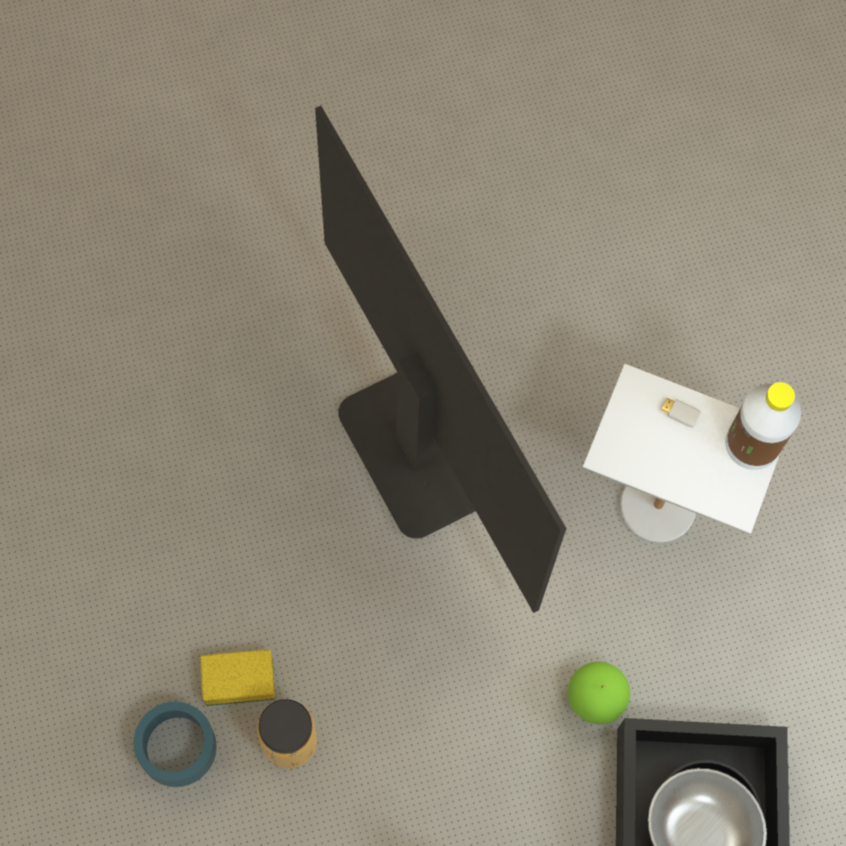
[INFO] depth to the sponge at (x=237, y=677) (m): 2.2
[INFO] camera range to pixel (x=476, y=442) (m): 2.0
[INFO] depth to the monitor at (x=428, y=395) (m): 2.1
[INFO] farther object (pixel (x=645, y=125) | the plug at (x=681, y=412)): pixel (x=645, y=125)
